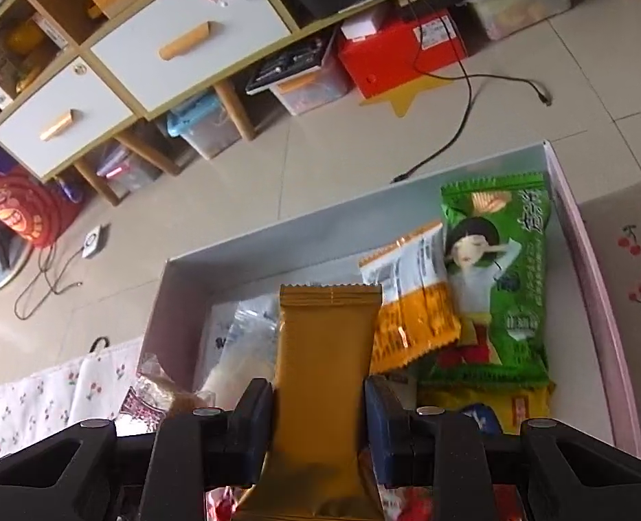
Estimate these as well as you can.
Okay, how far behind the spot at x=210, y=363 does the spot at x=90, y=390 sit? approximately 2.8 inches
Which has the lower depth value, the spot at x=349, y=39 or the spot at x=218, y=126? the spot at x=349, y=39
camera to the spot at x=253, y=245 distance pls approximately 12.3 inches
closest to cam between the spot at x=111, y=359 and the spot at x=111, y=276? the spot at x=111, y=359
